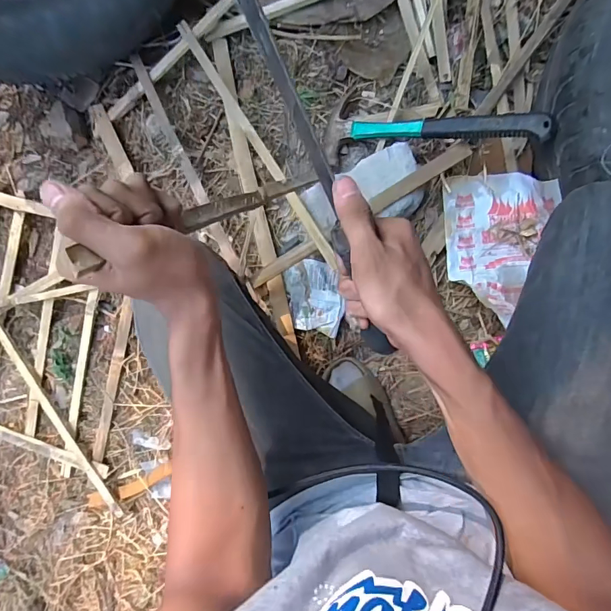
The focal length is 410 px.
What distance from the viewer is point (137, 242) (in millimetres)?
238

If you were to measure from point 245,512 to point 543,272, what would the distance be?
1.209ft

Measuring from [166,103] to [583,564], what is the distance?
0.831 metres

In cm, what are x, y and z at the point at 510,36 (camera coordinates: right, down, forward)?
(32.2, -42.2, 63.6)

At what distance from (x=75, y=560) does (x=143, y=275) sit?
2.717 ft

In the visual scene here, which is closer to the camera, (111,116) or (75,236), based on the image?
(75,236)

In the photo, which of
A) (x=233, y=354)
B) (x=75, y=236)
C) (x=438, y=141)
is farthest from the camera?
(x=438, y=141)

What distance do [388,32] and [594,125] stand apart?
384 millimetres

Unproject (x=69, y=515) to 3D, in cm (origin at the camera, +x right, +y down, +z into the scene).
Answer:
(-46.6, 41.4, 80.0)

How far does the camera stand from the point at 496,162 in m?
0.645

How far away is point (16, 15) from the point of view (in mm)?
588

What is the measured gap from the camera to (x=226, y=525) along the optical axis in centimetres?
30.9

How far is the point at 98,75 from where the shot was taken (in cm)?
73.6

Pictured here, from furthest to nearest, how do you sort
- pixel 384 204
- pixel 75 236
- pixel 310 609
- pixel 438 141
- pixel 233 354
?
pixel 438 141 → pixel 384 204 → pixel 233 354 → pixel 310 609 → pixel 75 236

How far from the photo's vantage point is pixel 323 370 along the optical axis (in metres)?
0.689

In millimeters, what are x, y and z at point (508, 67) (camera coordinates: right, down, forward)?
(311, -365, 623)

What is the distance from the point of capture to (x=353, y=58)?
26.71 inches

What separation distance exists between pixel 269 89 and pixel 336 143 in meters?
0.152

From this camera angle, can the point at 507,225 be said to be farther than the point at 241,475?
Yes

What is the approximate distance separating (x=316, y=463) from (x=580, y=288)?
0.313 meters

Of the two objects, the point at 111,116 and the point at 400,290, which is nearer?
the point at 400,290

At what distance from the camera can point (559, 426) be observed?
37.3 centimetres

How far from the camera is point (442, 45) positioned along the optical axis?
668 mm
